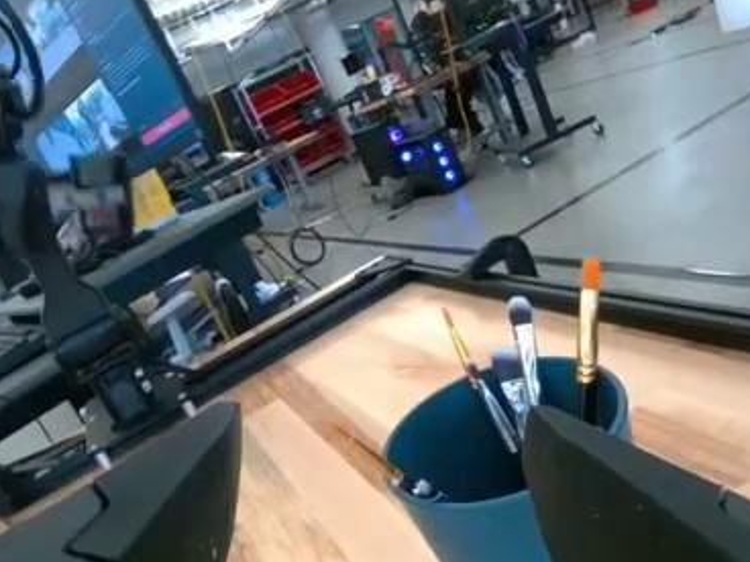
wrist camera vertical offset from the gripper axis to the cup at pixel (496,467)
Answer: down 9.7 centimeters
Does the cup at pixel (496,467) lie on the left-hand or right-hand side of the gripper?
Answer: right
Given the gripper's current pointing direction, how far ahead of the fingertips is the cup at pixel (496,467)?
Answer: 13.7 centimeters
